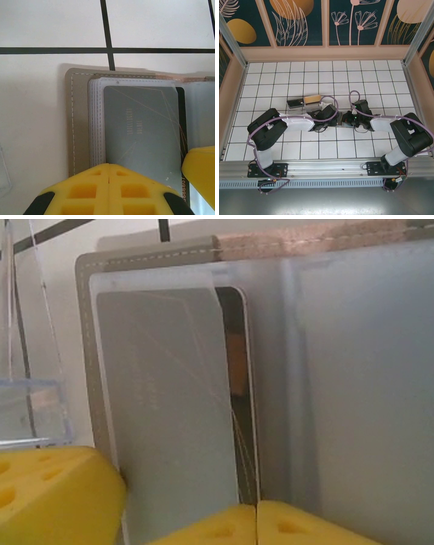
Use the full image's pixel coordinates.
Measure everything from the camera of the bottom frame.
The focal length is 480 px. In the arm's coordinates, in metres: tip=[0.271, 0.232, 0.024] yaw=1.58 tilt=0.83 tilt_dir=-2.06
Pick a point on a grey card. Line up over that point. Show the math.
Grey card: at (163, 408)
Where the gripper would land: (285, 515)
Gap right in the image ≈ -0.036 m
Gap up in the image ≈ 0.018 m
Image right, in the arm's axes = (cos(yaw), sin(yaw)) = (cos(1.58), sin(1.58)) = (-0.009, 1.000)
Image up, in the arm's axes = (-sin(yaw), cos(yaw)) = (-1.000, -0.009)
Move = gap right × image right + gap up × image up = -0.036 × (-0.009, 1.000) + 0.018 × (-1.000, -0.009) = (-0.018, -0.036) m
Goal = tip + move = (0.271, 0.232) + (-0.018, -0.036) = (0.253, 0.196) m
Distance to move = √((-0.018)² + (-0.036)²) = 0.040 m
Already lined up (within 0.02 m)? 0.040 ≥ 0.02, so no
